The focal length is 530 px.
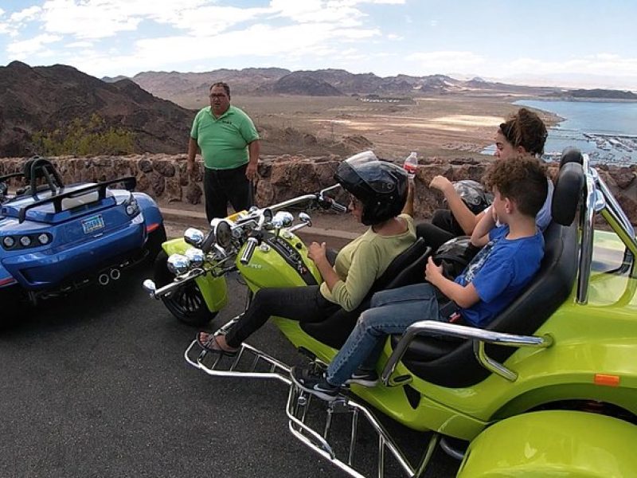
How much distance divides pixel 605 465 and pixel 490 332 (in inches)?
21.4

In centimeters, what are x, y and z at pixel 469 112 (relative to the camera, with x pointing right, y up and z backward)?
(1093, 915, -3831)

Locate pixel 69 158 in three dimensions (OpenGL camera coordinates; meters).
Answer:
(-4.17, 1.34, -8.87)

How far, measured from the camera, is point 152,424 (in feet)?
9.64

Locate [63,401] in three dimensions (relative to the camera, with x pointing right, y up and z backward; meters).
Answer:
(-1.52, -0.97, -3.15)

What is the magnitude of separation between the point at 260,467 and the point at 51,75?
33.9 metres

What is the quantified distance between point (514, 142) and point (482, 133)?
76.1ft

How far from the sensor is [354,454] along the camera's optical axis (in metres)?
2.66

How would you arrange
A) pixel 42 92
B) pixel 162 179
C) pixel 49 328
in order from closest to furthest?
pixel 49 328 < pixel 162 179 < pixel 42 92

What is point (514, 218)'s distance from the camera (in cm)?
212

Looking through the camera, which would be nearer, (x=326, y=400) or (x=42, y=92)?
(x=326, y=400)

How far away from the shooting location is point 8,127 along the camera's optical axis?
23.7 meters

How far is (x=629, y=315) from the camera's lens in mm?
1947

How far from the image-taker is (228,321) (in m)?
4.09

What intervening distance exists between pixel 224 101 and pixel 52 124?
76.3ft

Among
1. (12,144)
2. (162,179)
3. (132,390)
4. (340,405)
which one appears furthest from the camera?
(12,144)

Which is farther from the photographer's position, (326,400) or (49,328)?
(49,328)

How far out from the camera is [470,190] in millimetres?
3480

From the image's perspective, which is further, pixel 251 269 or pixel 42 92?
pixel 42 92

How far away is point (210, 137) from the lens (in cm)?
510

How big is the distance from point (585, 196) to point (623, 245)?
733 mm

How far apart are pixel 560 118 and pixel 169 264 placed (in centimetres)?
928

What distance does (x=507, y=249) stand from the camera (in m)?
2.07
